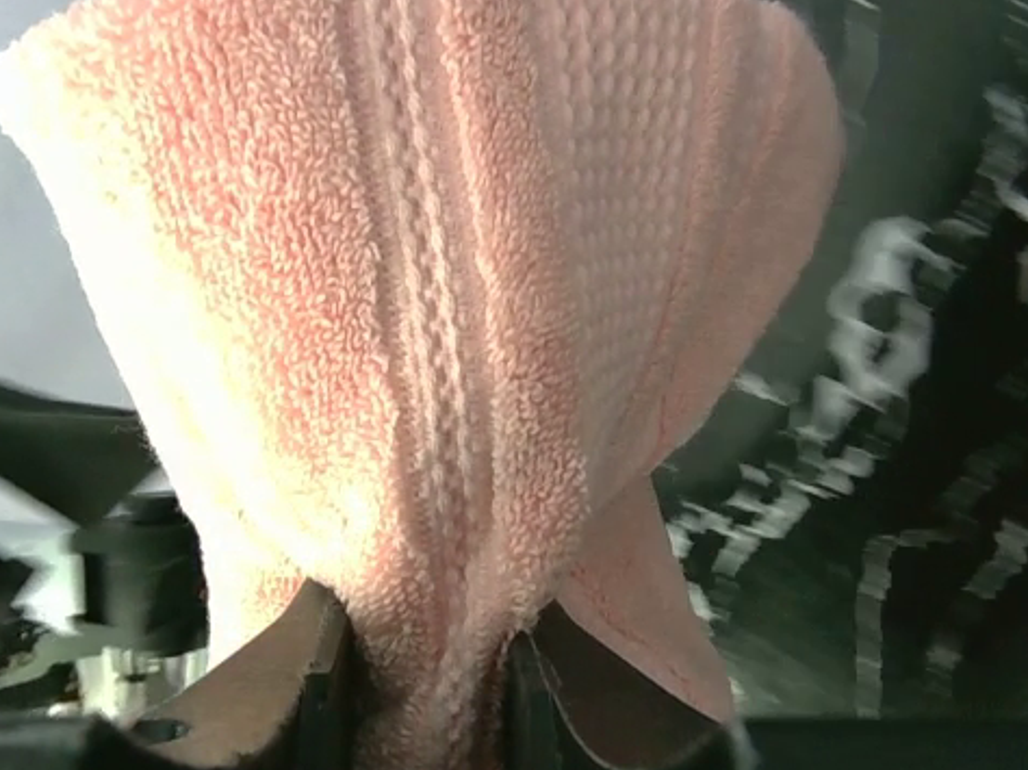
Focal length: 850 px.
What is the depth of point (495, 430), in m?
0.103
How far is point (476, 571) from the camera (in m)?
0.106
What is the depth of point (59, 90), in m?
0.099
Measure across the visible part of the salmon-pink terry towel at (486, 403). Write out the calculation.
Actual span ≈ 9.9 cm
Edge pixels: (194, 522), (795, 278)
Apparent span = √((795 − 194)² + (522 − 278)²) = 649 px
